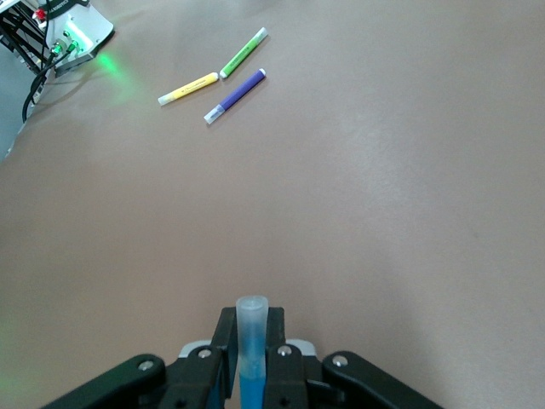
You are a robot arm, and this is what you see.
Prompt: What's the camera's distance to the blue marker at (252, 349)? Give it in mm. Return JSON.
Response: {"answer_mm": 148}

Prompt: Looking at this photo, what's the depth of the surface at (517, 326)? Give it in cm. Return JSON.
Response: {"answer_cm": 25.4}

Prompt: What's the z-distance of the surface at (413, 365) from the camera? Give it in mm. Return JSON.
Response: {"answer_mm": 267}

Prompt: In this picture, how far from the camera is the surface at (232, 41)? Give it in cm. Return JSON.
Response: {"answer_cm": 68.8}

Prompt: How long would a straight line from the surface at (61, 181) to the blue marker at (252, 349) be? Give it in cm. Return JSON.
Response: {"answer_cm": 66.8}

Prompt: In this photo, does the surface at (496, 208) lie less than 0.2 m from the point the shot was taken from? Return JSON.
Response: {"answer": false}

